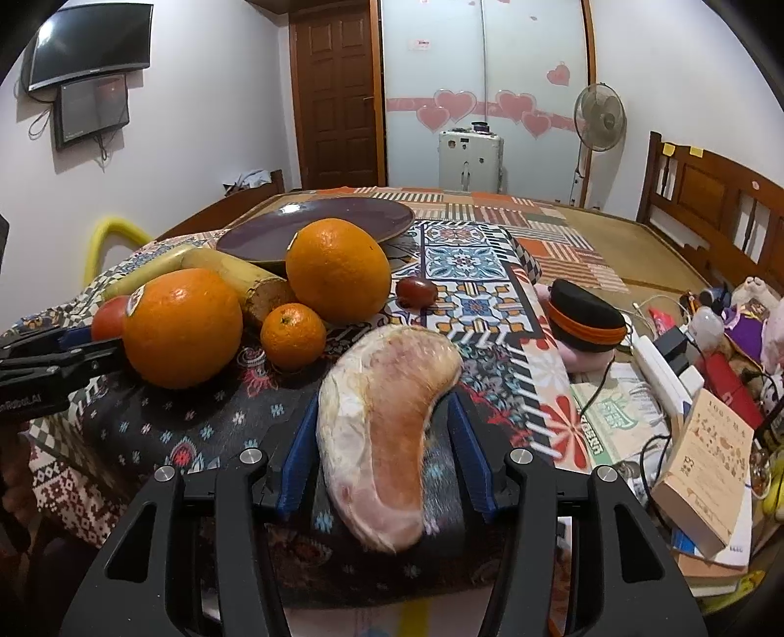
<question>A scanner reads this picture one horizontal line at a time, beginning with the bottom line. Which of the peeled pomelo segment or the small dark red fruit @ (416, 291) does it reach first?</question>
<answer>the peeled pomelo segment</answer>
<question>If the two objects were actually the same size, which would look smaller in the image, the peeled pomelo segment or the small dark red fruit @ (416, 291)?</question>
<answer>the small dark red fruit</answer>
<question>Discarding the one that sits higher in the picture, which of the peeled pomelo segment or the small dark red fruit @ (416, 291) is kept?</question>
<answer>the peeled pomelo segment</answer>
